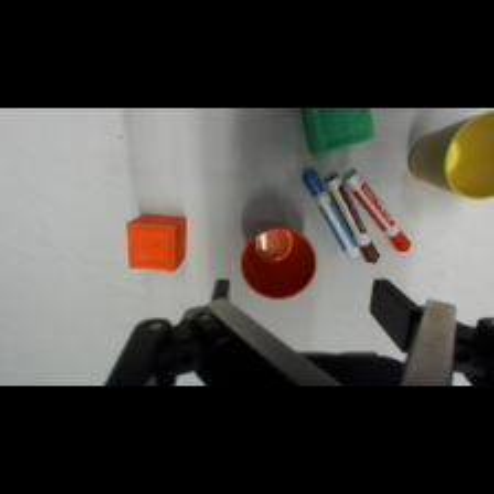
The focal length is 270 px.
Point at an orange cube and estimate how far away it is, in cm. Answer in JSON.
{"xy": [155, 243], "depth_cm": 30.6}
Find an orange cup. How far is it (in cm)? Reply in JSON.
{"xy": [276, 265], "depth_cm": 35.2}
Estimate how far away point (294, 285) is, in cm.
30.3
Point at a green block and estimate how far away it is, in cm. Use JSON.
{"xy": [327, 129], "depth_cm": 26.5}
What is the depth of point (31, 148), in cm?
32.6
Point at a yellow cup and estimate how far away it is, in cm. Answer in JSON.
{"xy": [459, 157], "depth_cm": 31.3}
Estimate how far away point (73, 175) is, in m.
0.334
